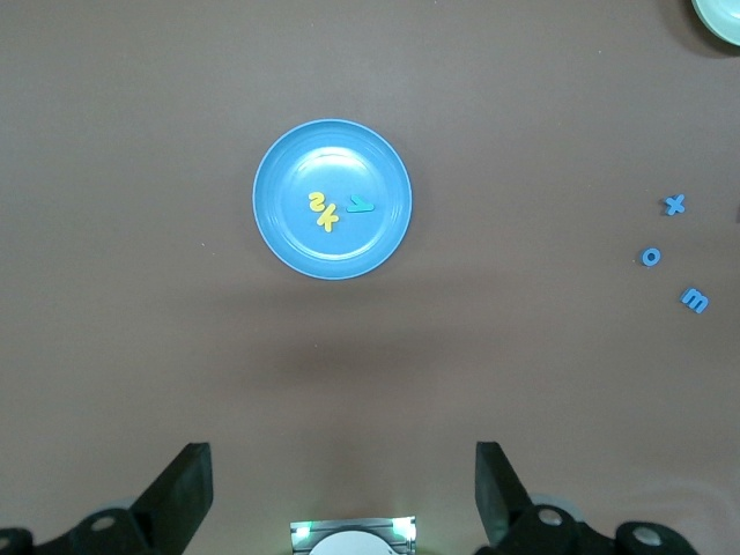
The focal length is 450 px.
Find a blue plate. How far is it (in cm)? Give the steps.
Pixel: (347, 249)
Opposite edges: (252, 199), (412, 199)
Size in pixels = 412 - 252 = 160 px
Physical size ≈ 19.9 cm
Depth = focal length · physical size / size in pixels = 450 · 19.9 / 160 = 56.0 cm
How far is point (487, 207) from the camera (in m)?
0.59
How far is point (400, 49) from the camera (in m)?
0.55
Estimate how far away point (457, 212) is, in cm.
59.4
